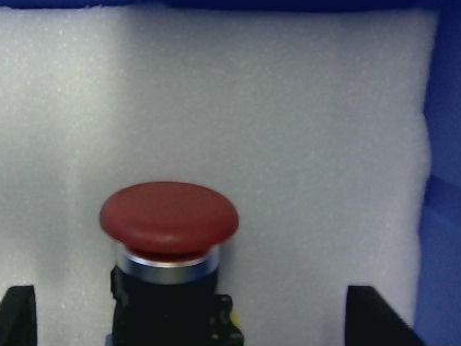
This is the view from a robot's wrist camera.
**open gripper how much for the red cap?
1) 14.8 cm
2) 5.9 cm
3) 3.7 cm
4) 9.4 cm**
3) 3.7 cm

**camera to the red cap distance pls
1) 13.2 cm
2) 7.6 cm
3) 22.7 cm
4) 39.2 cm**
1) 13.2 cm

